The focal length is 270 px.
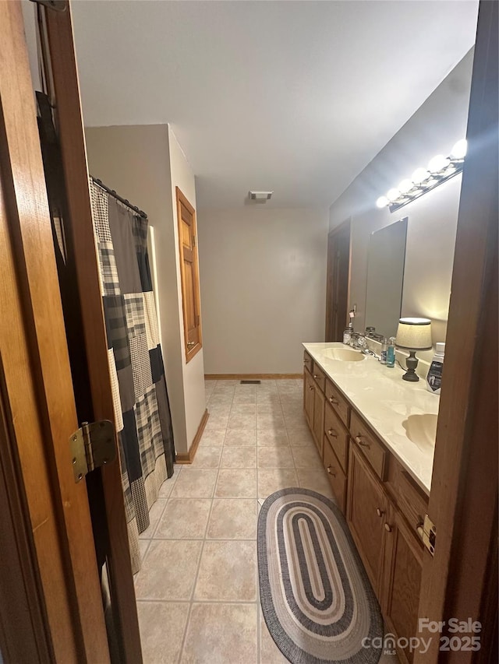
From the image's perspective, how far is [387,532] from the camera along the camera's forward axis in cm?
103

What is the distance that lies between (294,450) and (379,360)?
1.08 meters

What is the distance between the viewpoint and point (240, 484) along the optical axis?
1972 millimetres

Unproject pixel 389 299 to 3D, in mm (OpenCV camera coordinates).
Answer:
(1116, -261, 2121)

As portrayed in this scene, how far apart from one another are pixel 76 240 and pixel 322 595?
5.72 feet

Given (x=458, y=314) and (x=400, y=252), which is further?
(x=400, y=252)

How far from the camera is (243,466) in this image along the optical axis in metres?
2.17

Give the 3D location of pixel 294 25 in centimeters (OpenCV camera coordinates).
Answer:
(19, -132, 115)

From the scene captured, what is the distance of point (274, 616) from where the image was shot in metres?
1.18

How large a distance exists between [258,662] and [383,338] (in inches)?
79.7

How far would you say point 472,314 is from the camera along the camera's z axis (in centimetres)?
40

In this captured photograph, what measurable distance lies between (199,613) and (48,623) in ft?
3.59

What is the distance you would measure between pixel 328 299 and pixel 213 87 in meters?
2.90

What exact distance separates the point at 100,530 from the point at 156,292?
64.4 inches

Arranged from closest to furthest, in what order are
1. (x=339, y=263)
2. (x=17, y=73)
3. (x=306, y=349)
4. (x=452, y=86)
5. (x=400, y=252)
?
(x=17, y=73), (x=452, y=86), (x=400, y=252), (x=306, y=349), (x=339, y=263)

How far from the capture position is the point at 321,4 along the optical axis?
107cm

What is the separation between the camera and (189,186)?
8.02ft

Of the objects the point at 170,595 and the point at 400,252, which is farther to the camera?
the point at 400,252

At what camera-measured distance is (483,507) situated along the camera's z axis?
0.39 m

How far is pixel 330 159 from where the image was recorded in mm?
2355

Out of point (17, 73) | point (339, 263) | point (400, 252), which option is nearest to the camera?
point (17, 73)

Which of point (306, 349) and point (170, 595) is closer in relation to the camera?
point (170, 595)

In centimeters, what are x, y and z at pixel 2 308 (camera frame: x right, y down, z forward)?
(-35, -3, 37)
